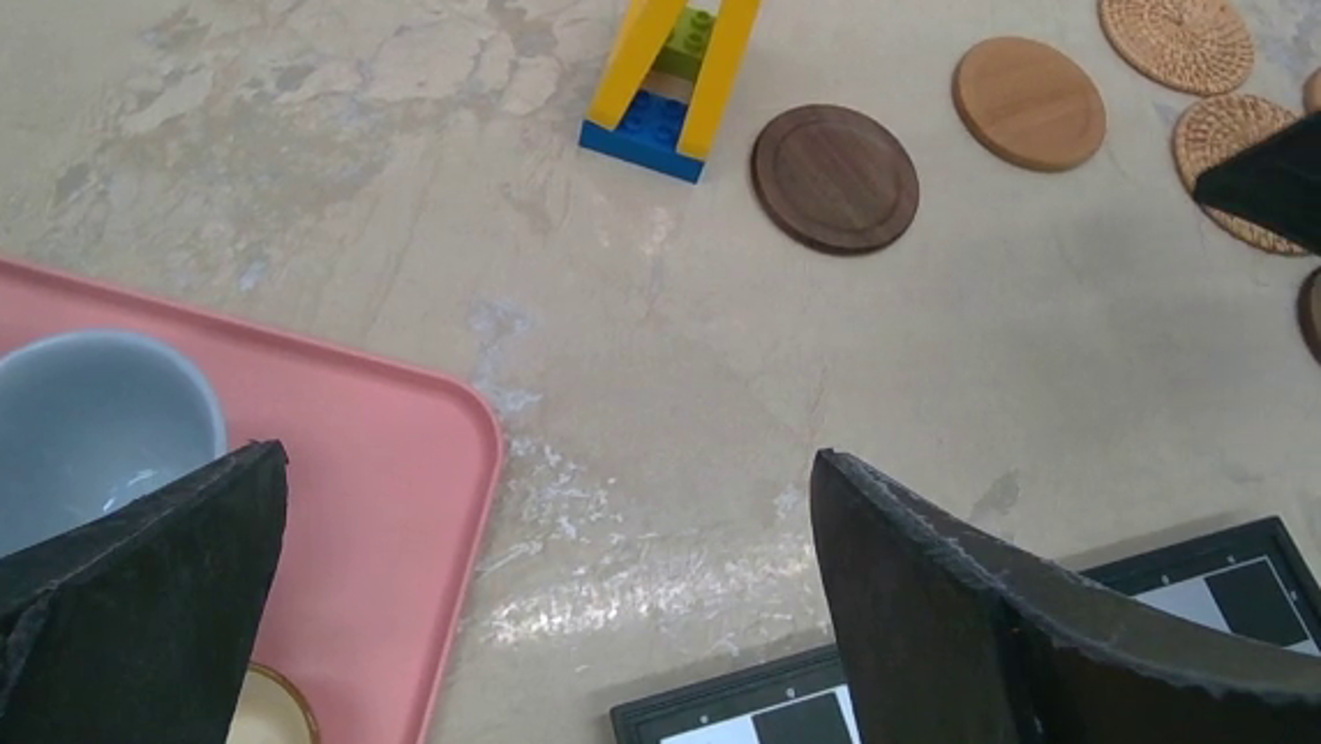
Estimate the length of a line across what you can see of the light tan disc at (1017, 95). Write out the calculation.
Actual span ≈ 9.1 cm
Opposite edges: (961, 58), (1097, 149)
Apparent span = √((1097 - 961)² + (149 - 58)²) = 164 px
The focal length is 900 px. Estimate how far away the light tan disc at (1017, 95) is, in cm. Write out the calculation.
Distance = focal length · actual span / apparent span = 900 · 9.1 / 164 = 49.9 cm
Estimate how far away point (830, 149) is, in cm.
47.5
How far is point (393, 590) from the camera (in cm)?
35.8
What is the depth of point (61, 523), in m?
0.314
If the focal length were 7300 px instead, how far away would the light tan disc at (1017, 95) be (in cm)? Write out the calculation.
Distance = focal length · actual span / apparent span = 7300 · 9.1 / 164 = 405.1 cm
